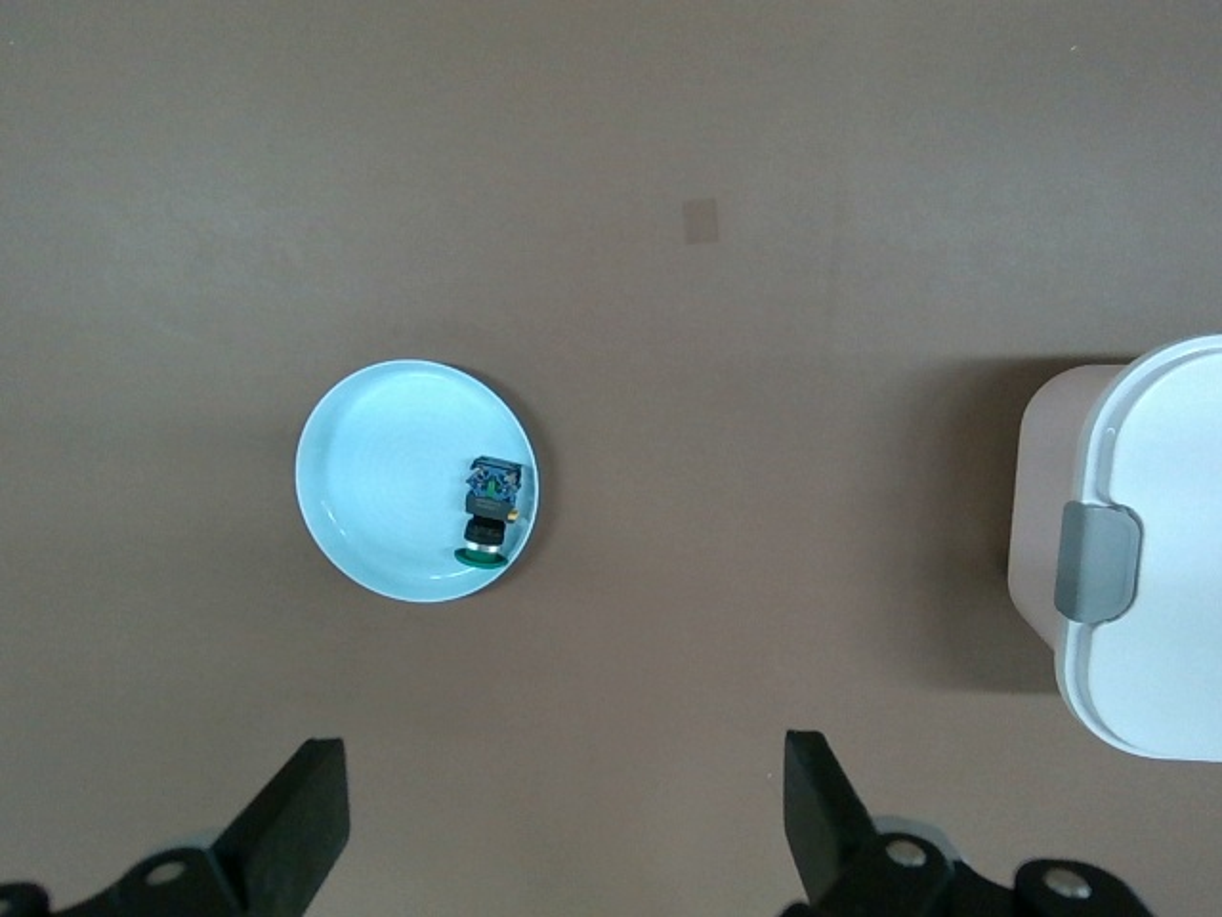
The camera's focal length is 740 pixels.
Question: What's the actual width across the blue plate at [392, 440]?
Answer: Somewhere near 0.183 meters.

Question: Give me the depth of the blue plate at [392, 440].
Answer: It's roughly 0.560 meters from the lens.

